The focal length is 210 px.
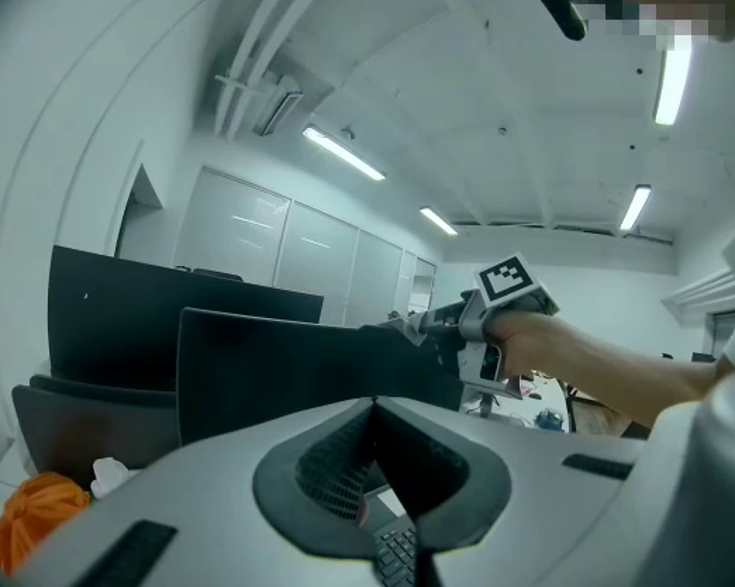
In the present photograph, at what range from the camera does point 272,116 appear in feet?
6.315

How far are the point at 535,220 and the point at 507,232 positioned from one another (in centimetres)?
69.6

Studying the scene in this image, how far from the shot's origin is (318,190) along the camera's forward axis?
293.0cm

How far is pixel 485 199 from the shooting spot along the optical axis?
12.457ft

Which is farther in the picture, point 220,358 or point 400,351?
point 400,351

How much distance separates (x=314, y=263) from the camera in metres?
3.018

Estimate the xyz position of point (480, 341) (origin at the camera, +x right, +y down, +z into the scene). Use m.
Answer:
(0.128, 0.054, 0.222)

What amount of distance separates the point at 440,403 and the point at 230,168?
119.27 inches

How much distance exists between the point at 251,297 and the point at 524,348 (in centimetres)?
50.2

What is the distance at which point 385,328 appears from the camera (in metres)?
0.313

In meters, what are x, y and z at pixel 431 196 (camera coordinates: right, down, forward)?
(1.372, -2.103, 4.267)

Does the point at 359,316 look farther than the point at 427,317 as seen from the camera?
Yes

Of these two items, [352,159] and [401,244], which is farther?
[401,244]

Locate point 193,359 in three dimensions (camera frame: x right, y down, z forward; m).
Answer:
(-0.172, 0.065, 0.173)

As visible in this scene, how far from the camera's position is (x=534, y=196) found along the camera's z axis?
3.133 m

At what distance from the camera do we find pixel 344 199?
10.615ft

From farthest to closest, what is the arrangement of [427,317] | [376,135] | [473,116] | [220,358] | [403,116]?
[376,135] → [403,116] → [473,116] → [427,317] → [220,358]

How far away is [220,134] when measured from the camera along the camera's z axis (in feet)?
6.353

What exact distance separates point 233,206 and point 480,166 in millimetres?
3649

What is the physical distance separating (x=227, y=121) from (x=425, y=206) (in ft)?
10.153

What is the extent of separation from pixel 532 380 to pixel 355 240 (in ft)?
10.029

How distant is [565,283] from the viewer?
339.7 centimetres

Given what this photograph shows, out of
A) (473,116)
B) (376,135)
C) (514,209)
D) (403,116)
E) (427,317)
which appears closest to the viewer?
(427,317)
